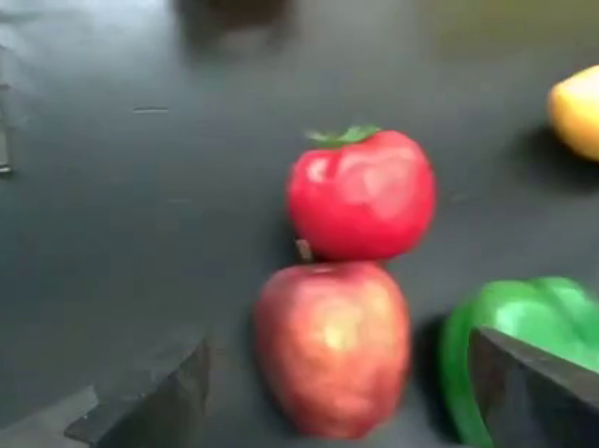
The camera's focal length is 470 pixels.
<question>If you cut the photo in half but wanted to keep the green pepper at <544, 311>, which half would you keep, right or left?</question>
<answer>right</answer>
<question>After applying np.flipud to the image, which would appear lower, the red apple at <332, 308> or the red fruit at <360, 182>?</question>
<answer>the red fruit</answer>
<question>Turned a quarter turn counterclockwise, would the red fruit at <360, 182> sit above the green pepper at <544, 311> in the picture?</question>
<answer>no</answer>
